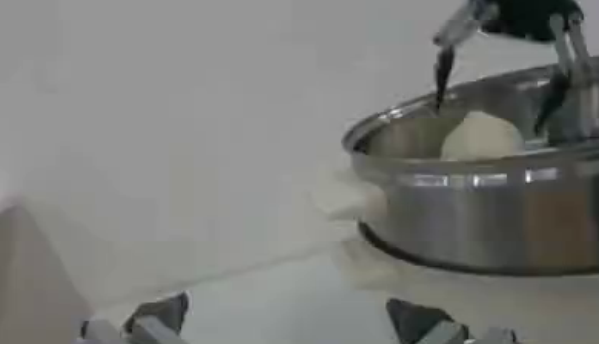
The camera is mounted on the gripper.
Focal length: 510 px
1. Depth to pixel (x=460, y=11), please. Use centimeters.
approximately 44.6 centimeters
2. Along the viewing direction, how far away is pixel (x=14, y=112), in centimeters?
approximately 68.8 centimeters
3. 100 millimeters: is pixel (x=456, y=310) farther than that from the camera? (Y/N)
Y
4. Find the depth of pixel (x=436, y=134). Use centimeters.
approximately 50.6 centimeters
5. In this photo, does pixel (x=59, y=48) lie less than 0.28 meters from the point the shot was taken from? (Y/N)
N
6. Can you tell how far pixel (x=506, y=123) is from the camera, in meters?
approximately 0.495 meters
